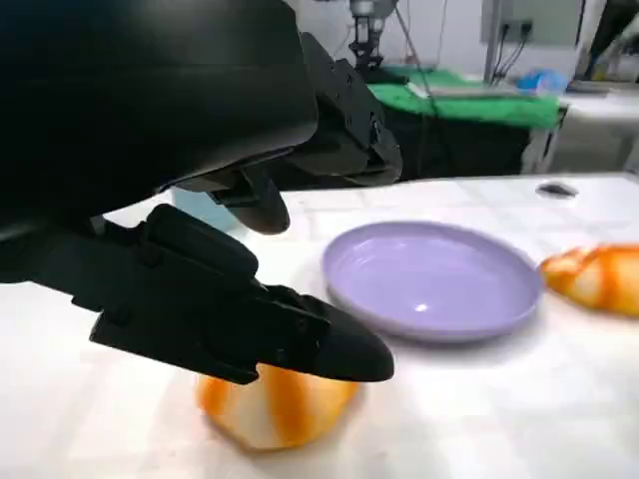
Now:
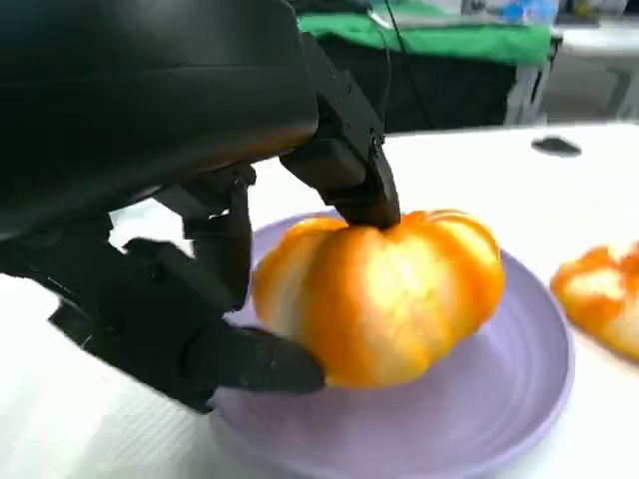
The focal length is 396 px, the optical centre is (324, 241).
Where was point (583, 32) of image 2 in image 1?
[589, 101]
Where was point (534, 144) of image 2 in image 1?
[539, 188]
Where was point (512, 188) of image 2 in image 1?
[520, 218]
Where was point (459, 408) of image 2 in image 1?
[480, 323]
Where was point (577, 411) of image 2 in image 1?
[548, 329]
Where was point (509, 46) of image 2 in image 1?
[523, 113]
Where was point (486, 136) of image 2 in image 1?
[503, 182]
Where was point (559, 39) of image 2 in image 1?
[565, 108]
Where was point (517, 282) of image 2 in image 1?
[516, 264]
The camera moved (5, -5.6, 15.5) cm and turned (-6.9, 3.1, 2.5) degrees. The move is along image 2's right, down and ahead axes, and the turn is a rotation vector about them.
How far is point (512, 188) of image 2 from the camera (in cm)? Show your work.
Match in image 1: (520, 218)
Lens distortion: small
Corrected for the turn = (520, 218) rotated by (6.9, -3.1, -2.5) degrees = (495, 163)
Shift in y = 163 − 188 = -25 px
Pixels from centre = 163 − 241 = -78 px
Depth = (focal length × move down − pixels from centre × move ahead) ÷ shift = (396 × (-5.6) − (-78) × 15.5) ÷ (-25) = (-2217.6 − (-1209)) ÷ (-25) = -1008.6 ÷ (-25) = 40.3 cm
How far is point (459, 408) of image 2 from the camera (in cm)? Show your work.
Match in image 1: (480, 323)
Lens distortion: small
Corrected for the turn = (480, 323) rotated by (6.9, -3.1, -2.5) degrees = (456, 267)
Shift in y = 267 − 408 = -141 px
Pixels from centre = 267 − 241 = 26 px
Depth = (focal length × move down − pixels from centre × move ahead) ÷ shift = (396 × (-5.6) − 26 × 15.5) ÷ (-141) = (-2217.6 − 403) ÷ (-141) = -2620.6 ÷ (-141) = 18.6 cm
